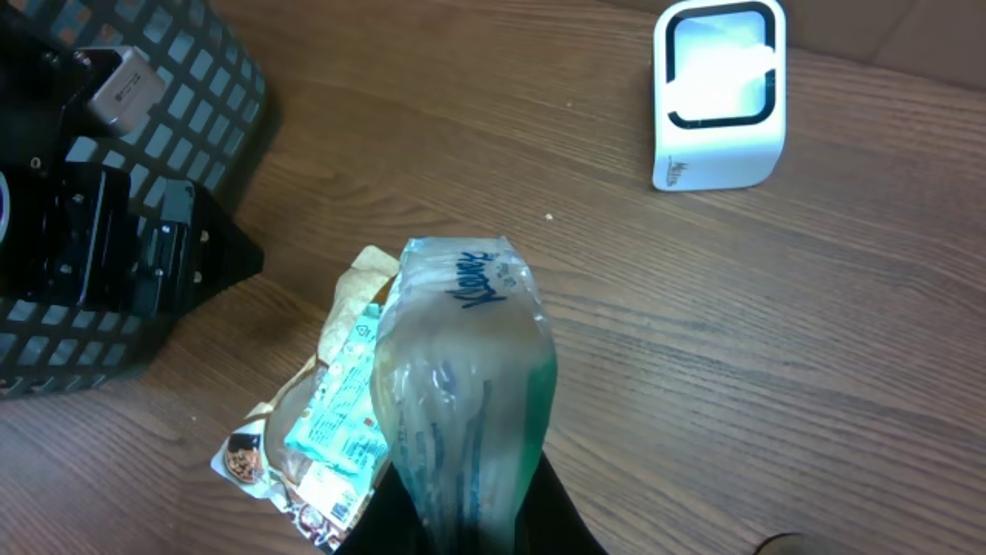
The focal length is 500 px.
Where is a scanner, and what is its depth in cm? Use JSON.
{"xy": [717, 93], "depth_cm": 35.6}
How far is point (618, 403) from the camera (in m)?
0.383
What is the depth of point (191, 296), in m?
0.245
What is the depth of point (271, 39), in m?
0.557
